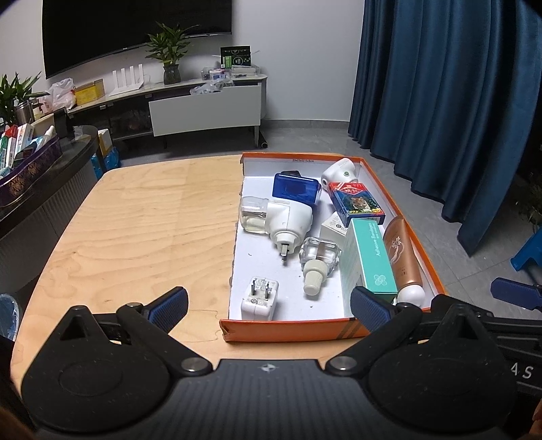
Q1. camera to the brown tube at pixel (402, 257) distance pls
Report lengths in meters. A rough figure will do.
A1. 0.28 m

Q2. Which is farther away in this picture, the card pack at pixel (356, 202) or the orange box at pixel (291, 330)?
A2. The card pack

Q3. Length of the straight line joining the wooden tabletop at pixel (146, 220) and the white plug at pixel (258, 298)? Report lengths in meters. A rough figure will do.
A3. 0.26 m

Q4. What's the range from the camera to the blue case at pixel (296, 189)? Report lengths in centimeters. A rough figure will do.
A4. 33 cm

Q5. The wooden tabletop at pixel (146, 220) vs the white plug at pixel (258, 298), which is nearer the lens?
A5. The white plug

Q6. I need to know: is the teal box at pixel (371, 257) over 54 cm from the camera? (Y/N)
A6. N

